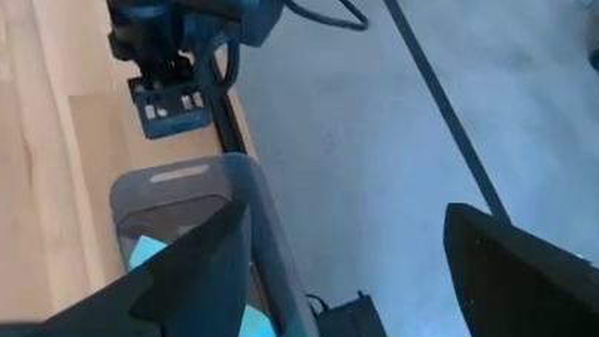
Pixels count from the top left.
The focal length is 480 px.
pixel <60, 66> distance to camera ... 51.3 cm
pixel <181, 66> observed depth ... 39.9 cm
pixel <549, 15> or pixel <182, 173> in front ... pixel <182, 173>
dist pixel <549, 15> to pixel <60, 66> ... 263.9 cm
